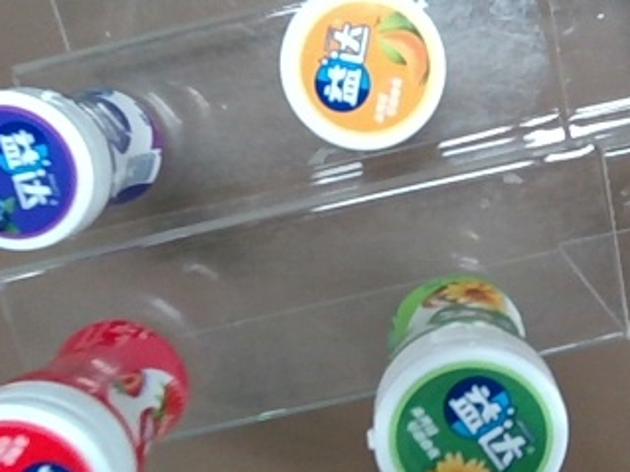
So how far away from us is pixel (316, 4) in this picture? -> 25.0cm
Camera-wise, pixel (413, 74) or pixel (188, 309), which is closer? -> pixel (413, 74)
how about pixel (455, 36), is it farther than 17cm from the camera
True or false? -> true
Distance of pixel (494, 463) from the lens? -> 20.8cm
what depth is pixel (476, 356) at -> 20.3cm
